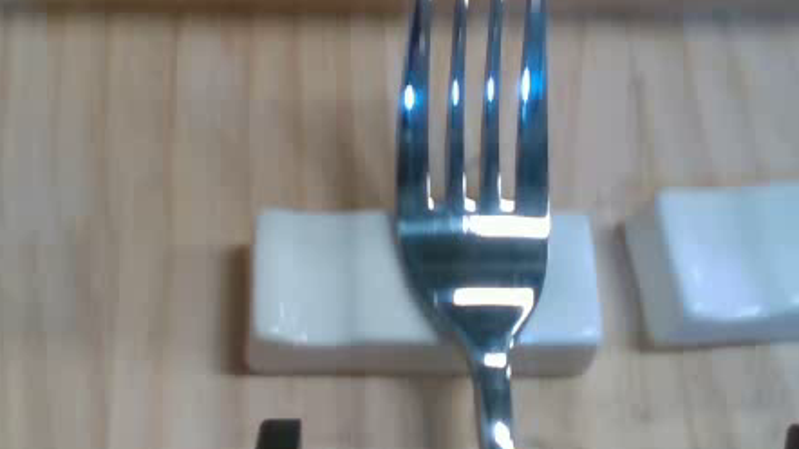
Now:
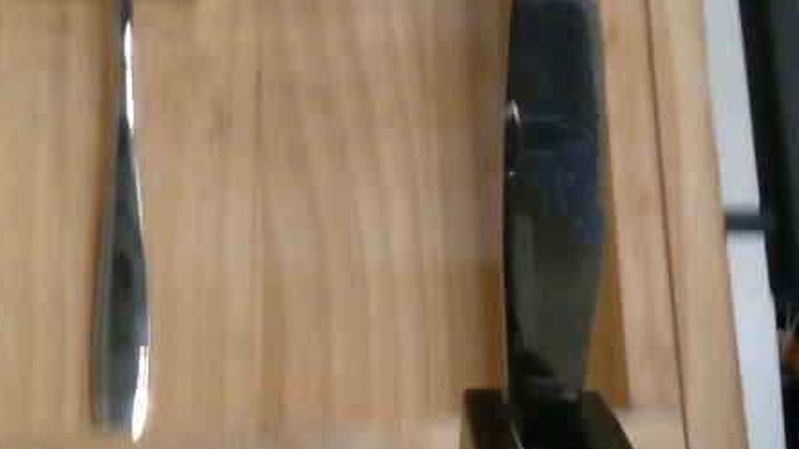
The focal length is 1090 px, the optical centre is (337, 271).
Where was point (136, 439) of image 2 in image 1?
out of view
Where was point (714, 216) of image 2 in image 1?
out of view
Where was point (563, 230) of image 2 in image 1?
out of view
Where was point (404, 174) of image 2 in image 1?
out of view
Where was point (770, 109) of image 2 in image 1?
out of view
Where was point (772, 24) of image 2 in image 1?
out of view
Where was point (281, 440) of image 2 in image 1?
out of view
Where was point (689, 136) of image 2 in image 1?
out of view
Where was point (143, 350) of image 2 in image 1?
out of view
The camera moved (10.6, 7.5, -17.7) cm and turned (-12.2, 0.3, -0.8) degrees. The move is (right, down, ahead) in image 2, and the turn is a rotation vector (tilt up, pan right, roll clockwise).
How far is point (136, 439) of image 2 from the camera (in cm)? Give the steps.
Match in image 1: out of view, so can't triangulate
Estimated depth ≈ 28.6 cm
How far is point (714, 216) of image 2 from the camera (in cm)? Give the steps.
Match in image 1: out of view, so can't triangulate
Estimated depth ≈ 32.7 cm
